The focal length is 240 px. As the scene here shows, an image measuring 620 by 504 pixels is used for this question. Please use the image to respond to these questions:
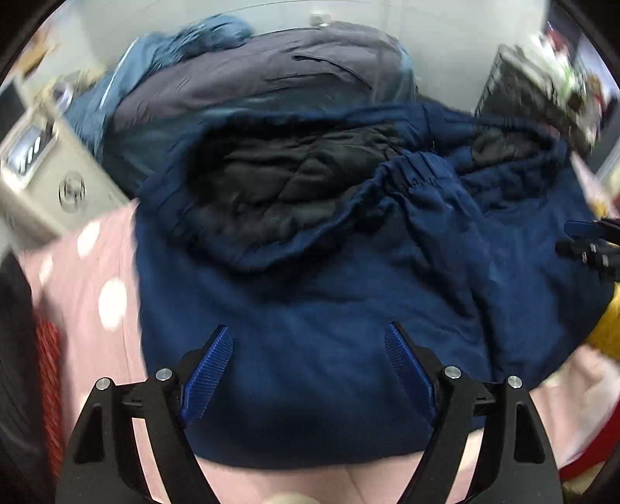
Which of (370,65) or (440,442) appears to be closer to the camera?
(440,442)

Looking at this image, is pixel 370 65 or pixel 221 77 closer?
pixel 370 65

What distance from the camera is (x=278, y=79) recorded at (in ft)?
1.721

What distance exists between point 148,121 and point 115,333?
0.923 meters

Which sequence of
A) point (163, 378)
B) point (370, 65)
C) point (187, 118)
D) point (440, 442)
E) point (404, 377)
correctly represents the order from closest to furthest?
point (440, 442)
point (163, 378)
point (404, 377)
point (370, 65)
point (187, 118)

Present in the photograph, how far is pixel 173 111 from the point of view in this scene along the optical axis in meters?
0.658

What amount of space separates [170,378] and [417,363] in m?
0.089

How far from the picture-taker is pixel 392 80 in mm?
522

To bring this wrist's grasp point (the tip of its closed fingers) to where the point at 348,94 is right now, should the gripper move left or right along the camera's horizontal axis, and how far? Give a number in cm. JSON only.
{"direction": "right", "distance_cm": 11.1}

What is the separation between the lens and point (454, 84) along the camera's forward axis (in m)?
0.822

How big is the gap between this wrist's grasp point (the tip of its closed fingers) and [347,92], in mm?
663

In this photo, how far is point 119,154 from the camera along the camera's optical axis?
0.873m

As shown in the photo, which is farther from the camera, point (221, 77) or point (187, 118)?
point (187, 118)

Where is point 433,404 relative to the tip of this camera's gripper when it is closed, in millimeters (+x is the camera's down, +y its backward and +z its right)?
(11, 71, 40)

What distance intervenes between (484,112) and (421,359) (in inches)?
52.55

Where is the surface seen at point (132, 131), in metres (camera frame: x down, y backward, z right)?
(-0.597, -0.738, -0.806)

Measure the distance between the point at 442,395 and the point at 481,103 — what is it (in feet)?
4.609

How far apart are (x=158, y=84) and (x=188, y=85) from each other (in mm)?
275

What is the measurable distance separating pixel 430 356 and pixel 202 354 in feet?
0.293

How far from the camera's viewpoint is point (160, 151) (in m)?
0.863

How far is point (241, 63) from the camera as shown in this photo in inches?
21.49

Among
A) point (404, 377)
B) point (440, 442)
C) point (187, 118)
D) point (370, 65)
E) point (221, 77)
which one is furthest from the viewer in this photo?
point (187, 118)

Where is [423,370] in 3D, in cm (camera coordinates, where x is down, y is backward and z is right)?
(3.8, -7.2, 4.1)

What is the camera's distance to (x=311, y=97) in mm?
574

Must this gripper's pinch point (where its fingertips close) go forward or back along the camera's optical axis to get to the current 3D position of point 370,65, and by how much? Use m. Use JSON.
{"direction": "forward", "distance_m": 0.331}

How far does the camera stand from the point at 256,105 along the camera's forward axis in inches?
24.51

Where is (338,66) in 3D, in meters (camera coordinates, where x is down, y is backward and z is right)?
(-0.512, -0.465, 0.075)
